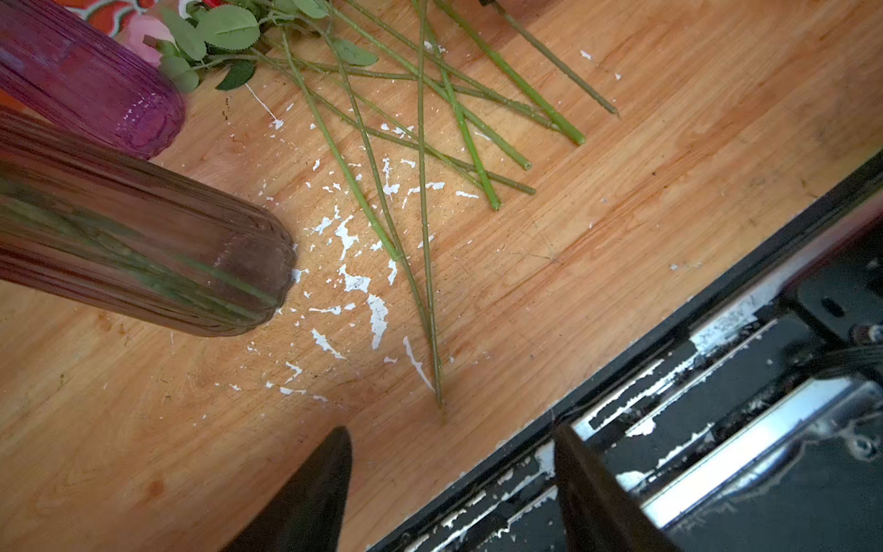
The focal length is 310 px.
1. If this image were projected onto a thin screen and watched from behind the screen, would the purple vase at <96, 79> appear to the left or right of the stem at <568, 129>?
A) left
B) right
B
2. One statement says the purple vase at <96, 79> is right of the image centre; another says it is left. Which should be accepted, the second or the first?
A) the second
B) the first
A
